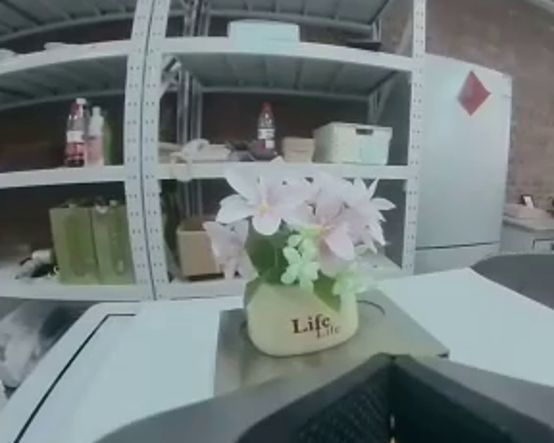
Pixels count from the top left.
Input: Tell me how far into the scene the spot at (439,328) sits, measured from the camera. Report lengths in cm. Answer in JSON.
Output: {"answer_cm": 38.1}
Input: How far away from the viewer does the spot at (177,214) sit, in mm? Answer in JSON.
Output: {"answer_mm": 1604}
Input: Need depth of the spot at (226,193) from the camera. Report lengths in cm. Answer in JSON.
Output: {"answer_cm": 164.5}
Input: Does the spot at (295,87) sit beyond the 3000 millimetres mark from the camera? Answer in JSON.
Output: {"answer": false}
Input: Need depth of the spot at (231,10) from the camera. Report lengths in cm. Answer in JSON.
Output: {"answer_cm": 143.1}
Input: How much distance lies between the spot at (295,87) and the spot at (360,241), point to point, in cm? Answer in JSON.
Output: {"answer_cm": 139.2}
